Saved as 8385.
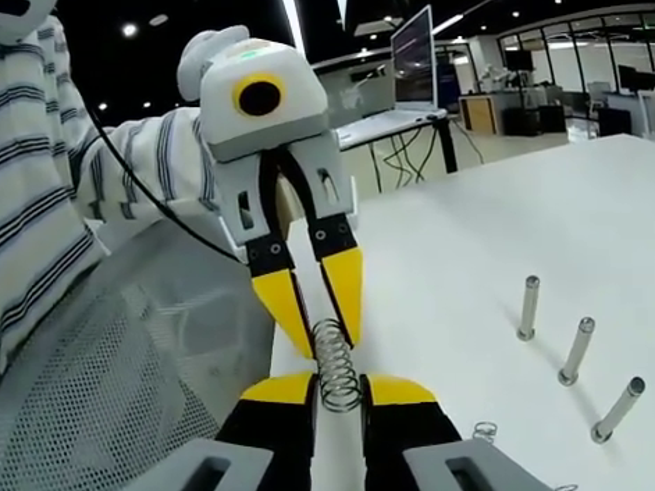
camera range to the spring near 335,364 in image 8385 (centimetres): 12.2
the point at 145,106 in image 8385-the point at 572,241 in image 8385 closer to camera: point at 572,241 in image 8385
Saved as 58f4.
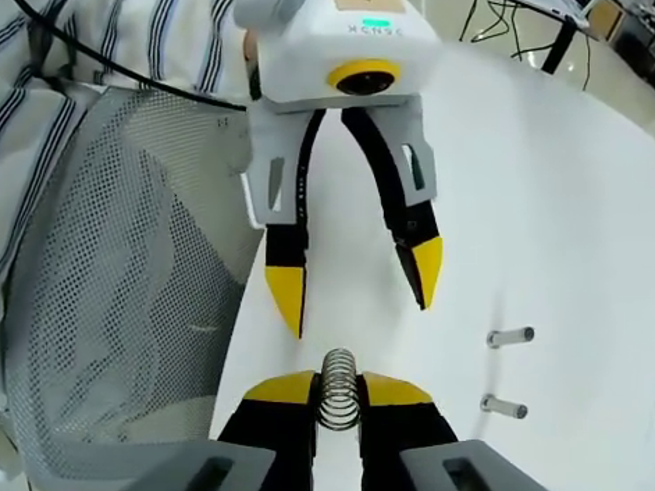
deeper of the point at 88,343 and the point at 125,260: point at 125,260
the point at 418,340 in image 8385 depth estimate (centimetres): 24.5
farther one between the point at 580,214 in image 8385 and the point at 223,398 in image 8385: point at 580,214 in image 8385
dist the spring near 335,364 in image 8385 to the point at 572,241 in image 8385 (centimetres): 34.6
